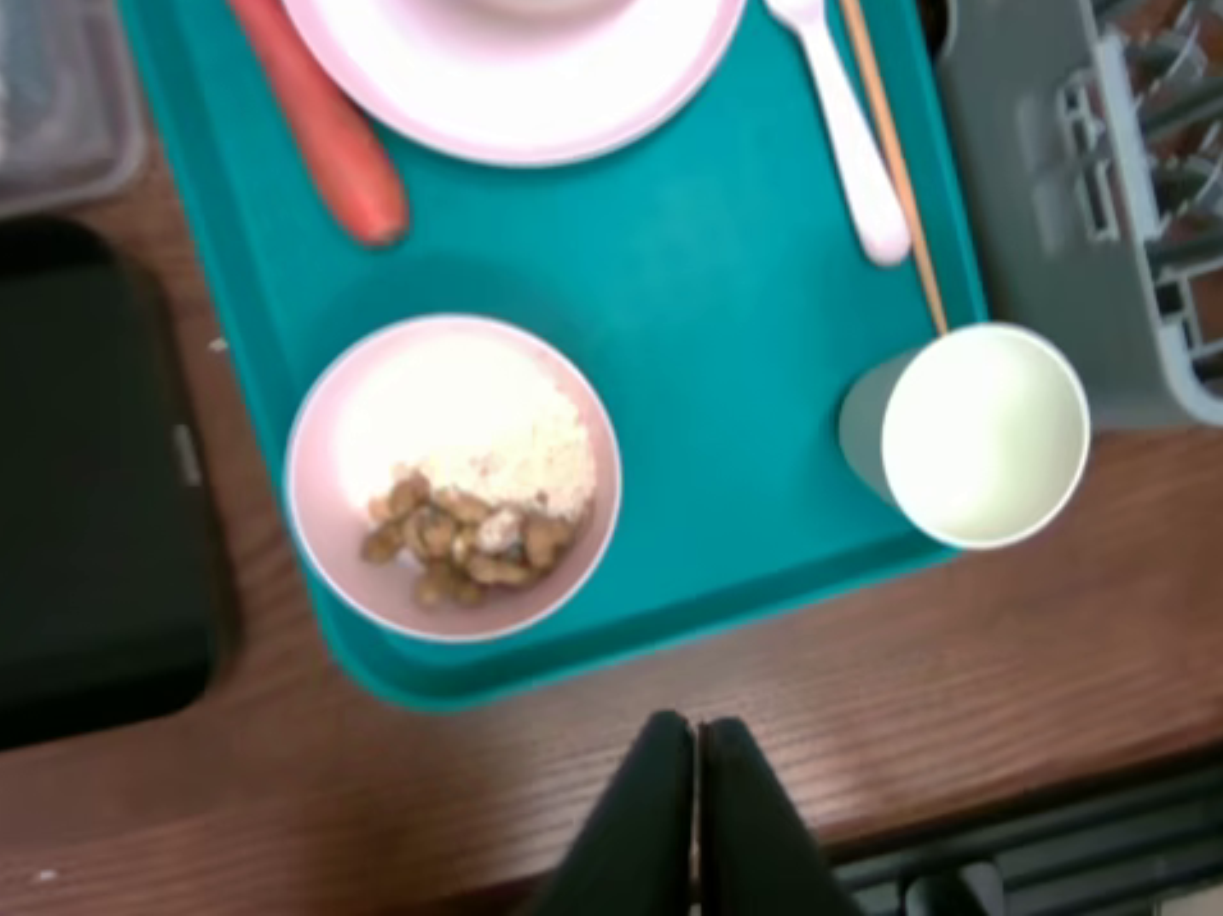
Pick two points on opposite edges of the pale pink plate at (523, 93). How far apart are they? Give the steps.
Actual span: about 14.1 cm
Edges: (336, 80), (704, 80)
Apparent span = 704 - 336 = 368 px
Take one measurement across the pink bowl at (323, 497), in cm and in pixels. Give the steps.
Actual span: about 12.0 cm
Edges: (452, 315), (452, 640)
Apparent span = 640 - 315 = 325 px
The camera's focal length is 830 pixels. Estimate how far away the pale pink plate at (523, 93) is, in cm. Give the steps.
Distance from the camera = focal length * actual span / apparent span = 830 * 14.1 / 368 = 31.8 cm
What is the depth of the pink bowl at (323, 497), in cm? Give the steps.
Distance from the camera = focal length * actual span / apparent span = 830 * 12.0 / 325 = 30.6 cm
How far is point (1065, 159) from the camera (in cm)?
29.7
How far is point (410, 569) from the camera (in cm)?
33.3
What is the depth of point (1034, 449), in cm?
30.3
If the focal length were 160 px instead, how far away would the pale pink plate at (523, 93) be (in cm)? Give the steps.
Distance from the camera = focal length * actual span / apparent span = 160 * 14.1 / 368 = 6.1 cm
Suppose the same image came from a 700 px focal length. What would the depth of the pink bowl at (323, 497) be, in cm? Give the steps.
Distance from the camera = focal length * actual span / apparent span = 700 * 12.0 / 325 = 25.8 cm
